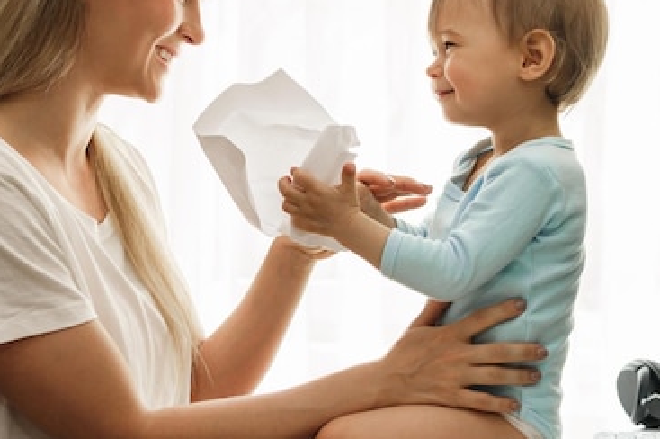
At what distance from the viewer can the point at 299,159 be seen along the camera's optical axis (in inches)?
49.7

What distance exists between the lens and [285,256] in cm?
153

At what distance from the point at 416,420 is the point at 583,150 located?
1150mm

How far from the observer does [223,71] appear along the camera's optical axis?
229 centimetres

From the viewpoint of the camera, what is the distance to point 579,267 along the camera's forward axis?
1.23m

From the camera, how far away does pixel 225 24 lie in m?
2.29

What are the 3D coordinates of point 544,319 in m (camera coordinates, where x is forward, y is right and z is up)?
(1.20, 0.21, -0.10)

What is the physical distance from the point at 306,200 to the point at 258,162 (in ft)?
0.34

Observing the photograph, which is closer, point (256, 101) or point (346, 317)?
point (256, 101)

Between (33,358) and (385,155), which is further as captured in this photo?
(385,155)

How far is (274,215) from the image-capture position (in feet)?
4.13

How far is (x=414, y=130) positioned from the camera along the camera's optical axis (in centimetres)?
223

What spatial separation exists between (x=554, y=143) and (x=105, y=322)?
0.51m

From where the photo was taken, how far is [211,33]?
90.0 inches

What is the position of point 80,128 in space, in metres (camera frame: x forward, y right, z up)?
(1.39, -0.29, 0.10)

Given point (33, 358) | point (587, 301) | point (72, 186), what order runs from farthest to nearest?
point (587, 301)
point (72, 186)
point (33, 358)

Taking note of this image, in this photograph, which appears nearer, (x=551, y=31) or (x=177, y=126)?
(x=551, y=31)

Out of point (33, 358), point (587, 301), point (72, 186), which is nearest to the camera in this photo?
point (33, 358)

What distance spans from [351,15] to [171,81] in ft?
1.18

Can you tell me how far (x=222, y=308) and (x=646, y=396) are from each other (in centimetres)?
95

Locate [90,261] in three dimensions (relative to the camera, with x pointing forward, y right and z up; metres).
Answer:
(1.28, -0.25, -0.04)

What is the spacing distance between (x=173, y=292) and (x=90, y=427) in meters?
0.30

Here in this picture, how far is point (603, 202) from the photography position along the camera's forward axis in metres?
2.20
